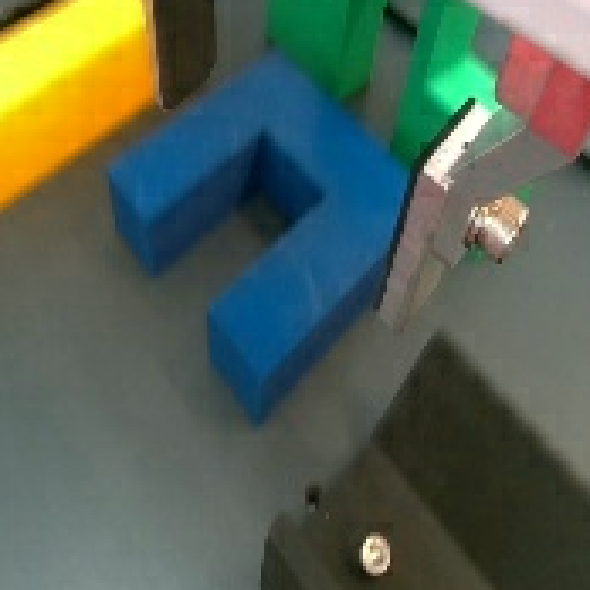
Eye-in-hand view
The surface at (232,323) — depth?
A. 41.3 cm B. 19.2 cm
B
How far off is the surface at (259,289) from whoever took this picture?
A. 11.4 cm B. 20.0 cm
B
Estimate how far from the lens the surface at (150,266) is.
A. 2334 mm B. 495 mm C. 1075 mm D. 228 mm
D
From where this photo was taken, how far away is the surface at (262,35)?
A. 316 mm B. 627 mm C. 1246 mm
A
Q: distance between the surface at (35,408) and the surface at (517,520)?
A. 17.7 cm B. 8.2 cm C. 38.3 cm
A
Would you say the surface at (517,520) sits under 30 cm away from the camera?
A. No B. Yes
B
